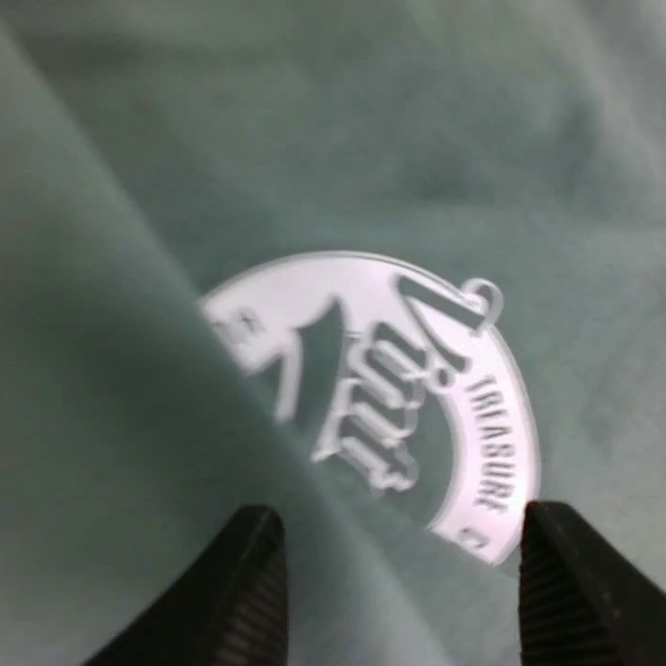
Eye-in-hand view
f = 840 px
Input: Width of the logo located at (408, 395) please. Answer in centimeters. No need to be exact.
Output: 4 cm
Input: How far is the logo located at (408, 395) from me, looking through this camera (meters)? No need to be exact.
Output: 0.17 m
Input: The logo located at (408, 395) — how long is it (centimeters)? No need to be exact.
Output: 7 cm
